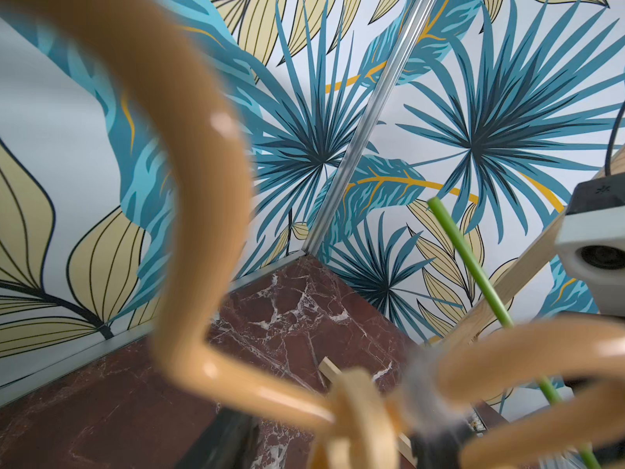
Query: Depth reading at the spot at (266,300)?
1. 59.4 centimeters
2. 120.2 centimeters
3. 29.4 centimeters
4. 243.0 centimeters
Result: 1
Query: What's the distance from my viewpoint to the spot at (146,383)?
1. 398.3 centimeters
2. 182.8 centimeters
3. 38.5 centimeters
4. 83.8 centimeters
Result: 3
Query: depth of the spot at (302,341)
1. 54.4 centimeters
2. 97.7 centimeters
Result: 1
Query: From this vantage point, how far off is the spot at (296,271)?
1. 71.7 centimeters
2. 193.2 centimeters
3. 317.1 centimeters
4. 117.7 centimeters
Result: 1
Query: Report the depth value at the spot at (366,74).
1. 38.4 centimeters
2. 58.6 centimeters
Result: 2
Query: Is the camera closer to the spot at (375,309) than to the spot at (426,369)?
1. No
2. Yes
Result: 1
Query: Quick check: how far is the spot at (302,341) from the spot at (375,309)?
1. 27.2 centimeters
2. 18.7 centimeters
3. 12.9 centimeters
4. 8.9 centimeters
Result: 1
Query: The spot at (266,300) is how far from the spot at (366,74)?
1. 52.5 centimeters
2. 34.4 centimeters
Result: 1
